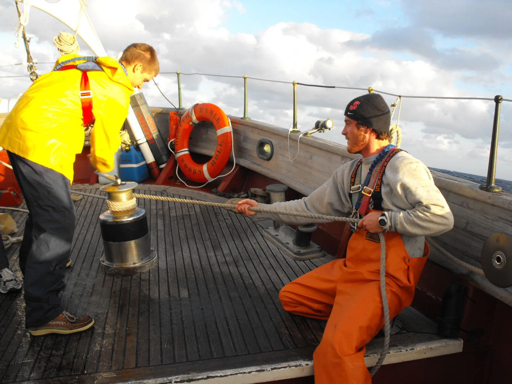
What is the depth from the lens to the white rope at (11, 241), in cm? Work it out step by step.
Edges: (2, 241), (23, 237)
True span across the view ≈ 17.2 cm
Span in pixels = √((23 − 2)² + (241 − 237)²) = 21 px
Focal length ≈ 390 px
Distance = focal length × true span ÷ span in pixels = 390 × 17.2 ÷ 21 = 319.4 cm
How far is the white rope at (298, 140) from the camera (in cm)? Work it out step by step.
Edges: (295, 129), (288, 156)
True span across the view ≈ 29.5 cm
Span in pixels = √((295 − 288)² + (156 − 129)²) = 28 px
Distance = focal length × true span ÷ span in pixels = 390 × 29.5 ÷ 28 = 410.9 cm
